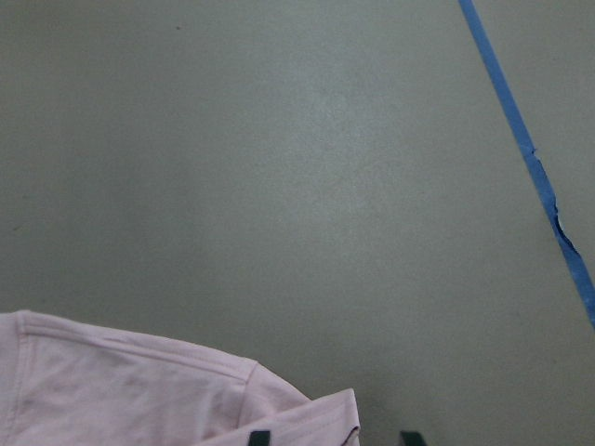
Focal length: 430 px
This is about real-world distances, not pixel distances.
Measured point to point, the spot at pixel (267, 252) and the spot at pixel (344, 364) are 0.077 metres apart.
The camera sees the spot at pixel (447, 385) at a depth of 0.230 metres.
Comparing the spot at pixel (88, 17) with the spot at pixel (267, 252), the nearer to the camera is the spot at pixel (267, 252).
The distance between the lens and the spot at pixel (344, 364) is 0.234 metres.
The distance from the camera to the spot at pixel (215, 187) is 0.271 metres.
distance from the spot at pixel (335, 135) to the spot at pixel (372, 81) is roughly 0.051 metres
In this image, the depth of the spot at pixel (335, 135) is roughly 0.284 metres.
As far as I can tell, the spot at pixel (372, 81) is 0.299 metres from the camera.
